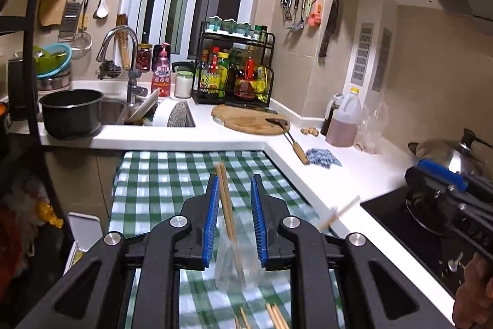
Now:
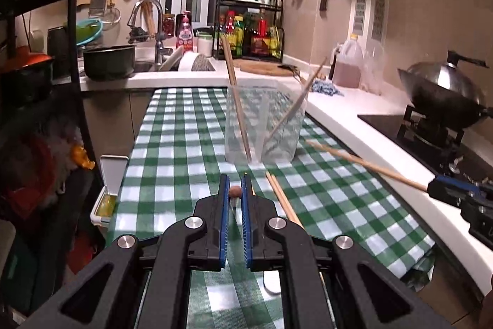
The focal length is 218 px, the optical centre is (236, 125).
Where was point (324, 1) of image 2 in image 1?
[324, 46]
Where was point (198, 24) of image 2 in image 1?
[177, 58]
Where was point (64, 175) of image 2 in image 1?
[32, 237]
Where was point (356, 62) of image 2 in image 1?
[355, 119]
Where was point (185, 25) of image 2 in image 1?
[163, 60]
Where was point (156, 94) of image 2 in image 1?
[127, 160]
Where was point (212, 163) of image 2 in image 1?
[201, 294]
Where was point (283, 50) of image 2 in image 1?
[271, 93]
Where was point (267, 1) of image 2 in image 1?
[256, 37]
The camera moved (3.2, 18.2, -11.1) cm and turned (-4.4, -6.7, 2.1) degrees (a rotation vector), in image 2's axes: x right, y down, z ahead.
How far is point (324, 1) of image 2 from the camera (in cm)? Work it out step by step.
Same point in image 1: (324, 46)
Lens distortion: too large to triangulate
Estimated depth ≈ 86.1 cm
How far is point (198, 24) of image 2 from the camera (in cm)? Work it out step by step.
Same point in image 1: (177, 58)
Lens distortion: too large to triangulate
Estimated depth ≈ 131.9 cm
